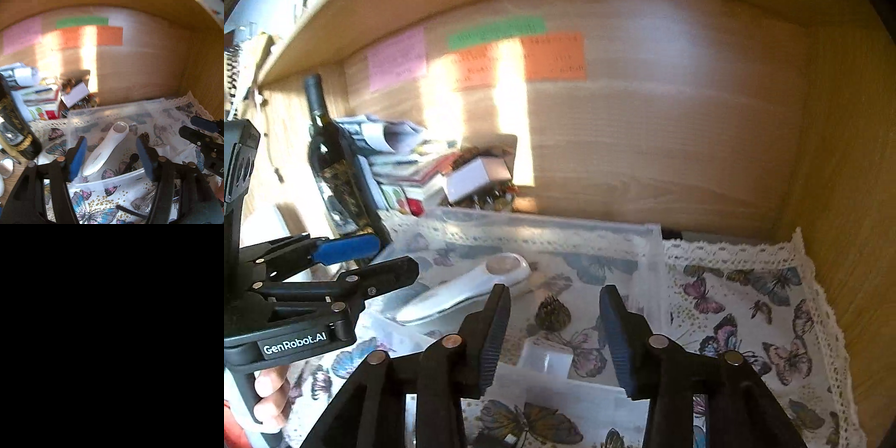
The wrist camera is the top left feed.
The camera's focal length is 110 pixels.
Check whether the distance from the camera to the small black clip at x=132, y=163 exceeds 5 inches.
Answer:
yep
Which of the surface at x=115, y=38 and the surface at x=134, y=193 is the camera farther from?
Answer:
the surface at x=115, y=38
If you measured straight from the surface at x=195, y=162 to the surface at x=74, y=39 with a ruler, what would you get, in inches?
Answer:
17.9 inches
Say which is nearer to the lens: the surface at x=79, y=148 or the surface at x=176, y=144.
Answer:
the surface at x=79, y=148
Can you tell if the surface at x=195, y=162 is closer to the camera than the surface at x=74, y=39?
Answer:
yep
Estimate how far from the lens the surface at x=65, y=66 is. I need it in inches.
Answer:
10.5 inches
